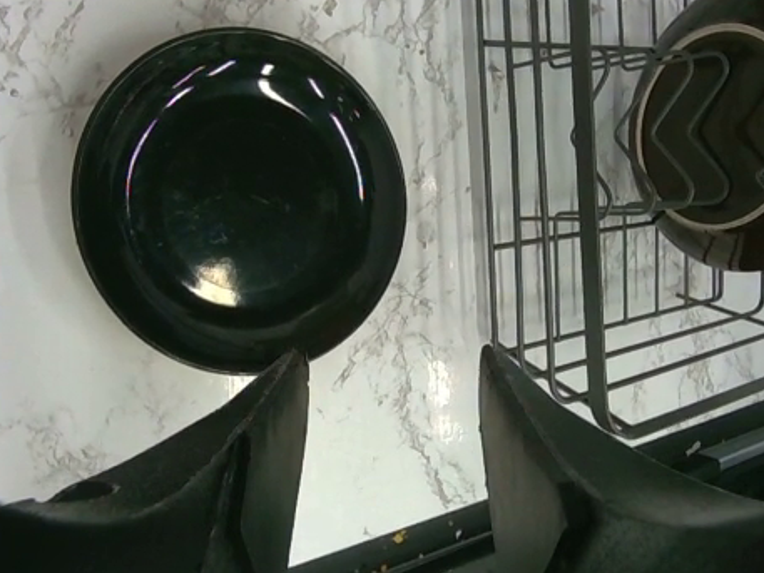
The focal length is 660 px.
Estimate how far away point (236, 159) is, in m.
0.293
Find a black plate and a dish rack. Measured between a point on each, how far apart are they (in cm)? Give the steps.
Black plate: pixel (239, 179), depth ≈ 29.5 cm
Dish rack: pixel (617, 338), depth ≈ 45.2 cm
Offset across the image ≈ 23.9 cm
Depth offset = 45.2 − 29.5 = 15.7 cm
Distance = √(offset across the image² + depth offset²) = √(23.9² + 15.7²) = 28.6 cm
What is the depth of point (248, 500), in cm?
8.9
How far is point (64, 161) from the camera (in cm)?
26.6
